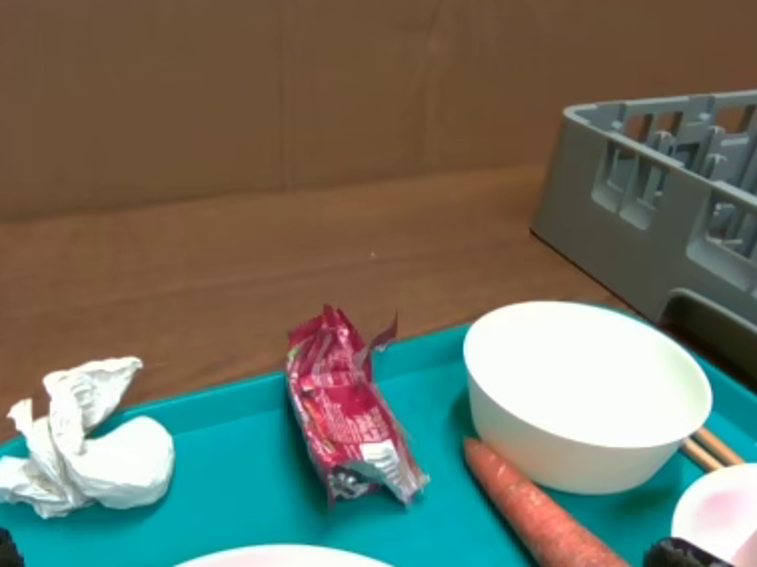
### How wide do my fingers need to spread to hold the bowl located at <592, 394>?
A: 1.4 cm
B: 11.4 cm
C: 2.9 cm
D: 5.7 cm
B

